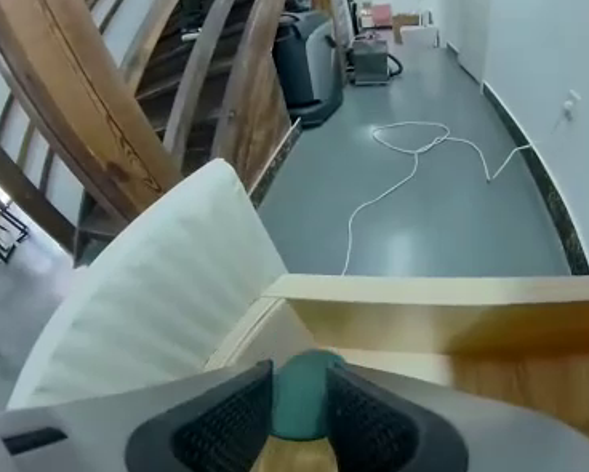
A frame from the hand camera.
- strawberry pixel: not visible
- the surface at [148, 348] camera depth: 8.3 centimeters
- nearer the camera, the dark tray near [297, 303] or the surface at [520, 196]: no dark tray visible
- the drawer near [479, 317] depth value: 11.4 centimeters
